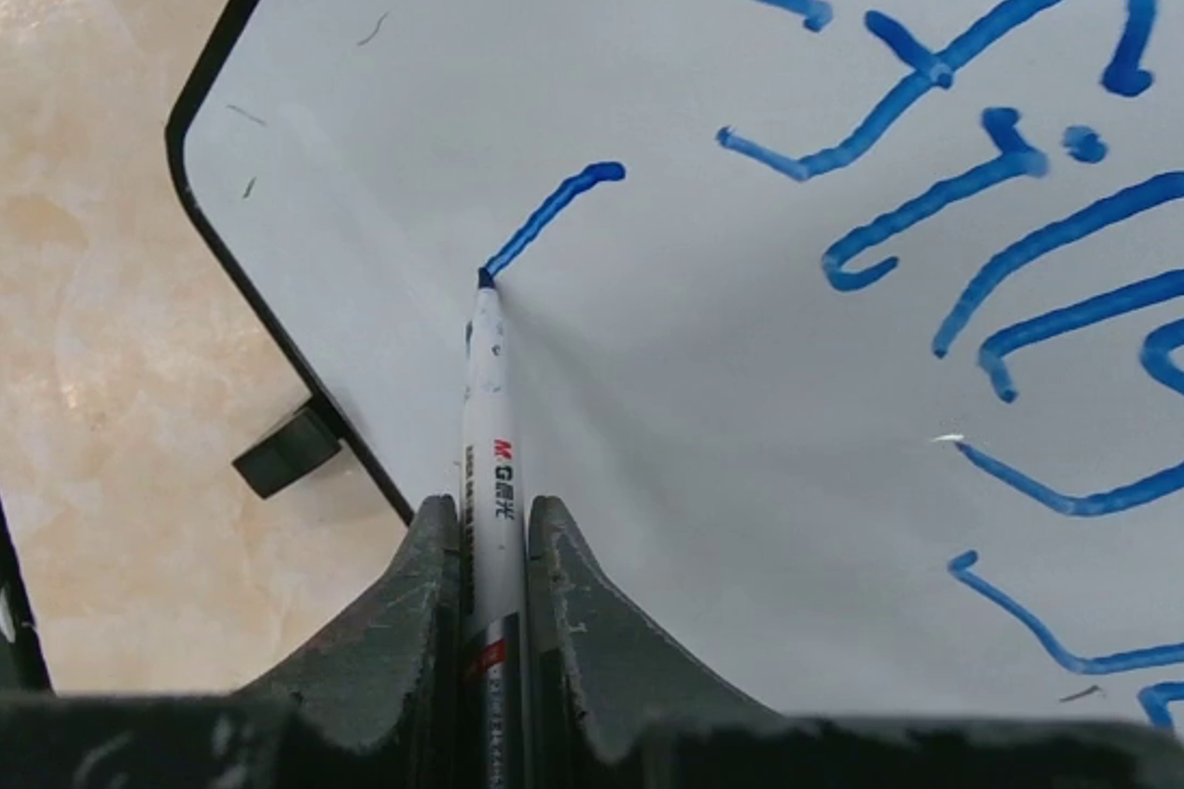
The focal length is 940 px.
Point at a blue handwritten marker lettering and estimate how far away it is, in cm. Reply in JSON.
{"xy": [1016, 162], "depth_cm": 12.1}
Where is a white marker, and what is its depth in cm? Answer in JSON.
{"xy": [501, 555], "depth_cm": 11.2}
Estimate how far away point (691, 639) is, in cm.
19.6
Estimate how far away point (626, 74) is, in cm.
14.6
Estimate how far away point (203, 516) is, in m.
0.256
